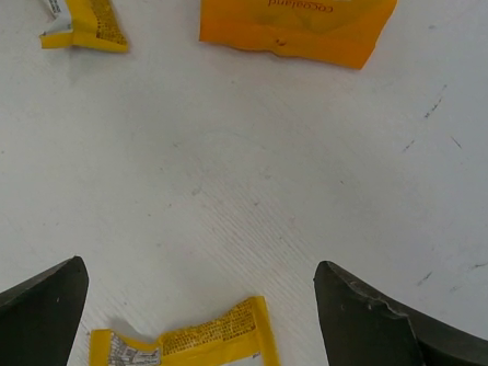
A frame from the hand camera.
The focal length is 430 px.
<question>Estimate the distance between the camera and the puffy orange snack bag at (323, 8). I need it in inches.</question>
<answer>11.2 in.</answer>
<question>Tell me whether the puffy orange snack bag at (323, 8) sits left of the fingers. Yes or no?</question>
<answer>No.</answer>
